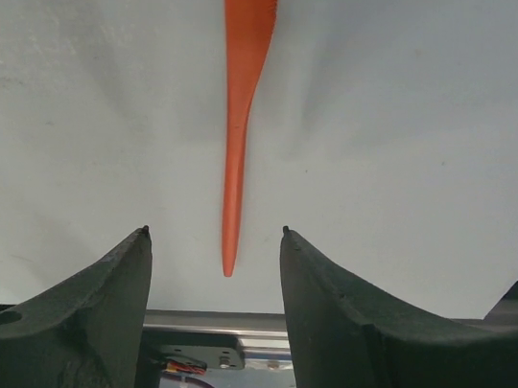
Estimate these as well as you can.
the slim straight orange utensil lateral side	Right.
